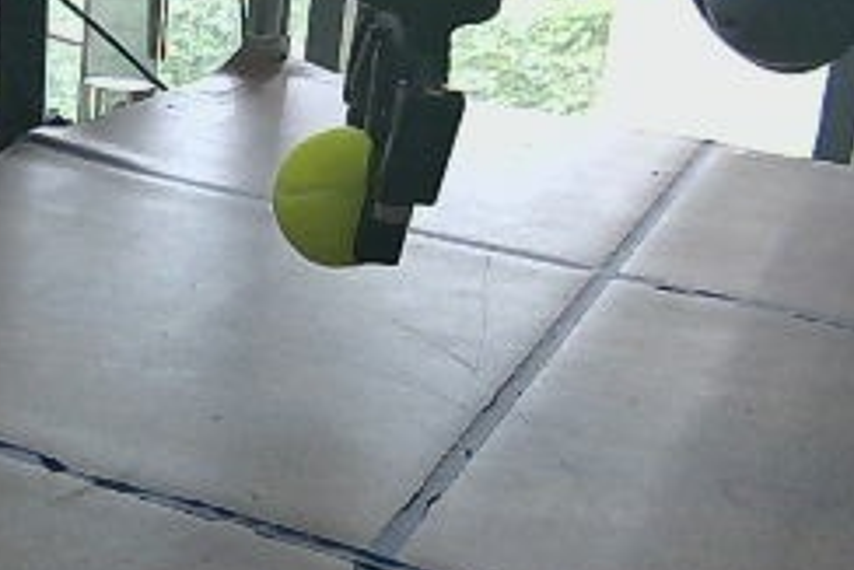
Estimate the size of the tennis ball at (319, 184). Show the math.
True span: about 5.6 cm
Edge pixels: (305, 257), (331, 130)
Span in the image = sqrt((331 - 305)^2 + (257 - 130)^2) = 130 px
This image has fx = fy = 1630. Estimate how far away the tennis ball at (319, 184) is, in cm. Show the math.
Distance from the camera = focal length * true span / span in the image = 1630 * 5.6 / 130 = 70.2 cm
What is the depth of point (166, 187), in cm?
104.7
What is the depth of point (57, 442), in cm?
66.7
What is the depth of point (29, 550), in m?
0.580
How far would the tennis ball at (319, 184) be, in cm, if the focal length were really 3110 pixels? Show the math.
Distance from the camera = focal length * true span / span in the image = 3110 * 5.6 / 130 = 134.0 cm
